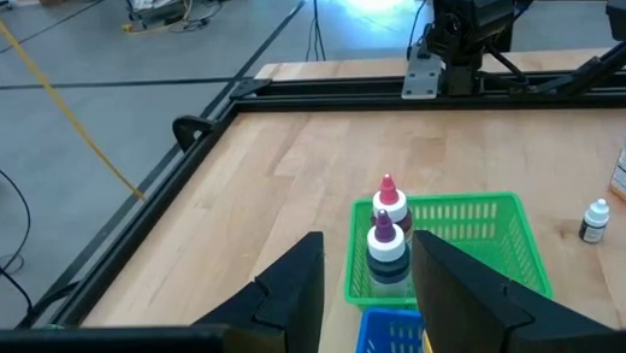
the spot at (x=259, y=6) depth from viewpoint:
3.953 m
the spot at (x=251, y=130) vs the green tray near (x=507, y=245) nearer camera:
the green tray near (x=507, y=245)
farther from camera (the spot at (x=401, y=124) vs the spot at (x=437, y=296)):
the spot at (x=401, y=124)
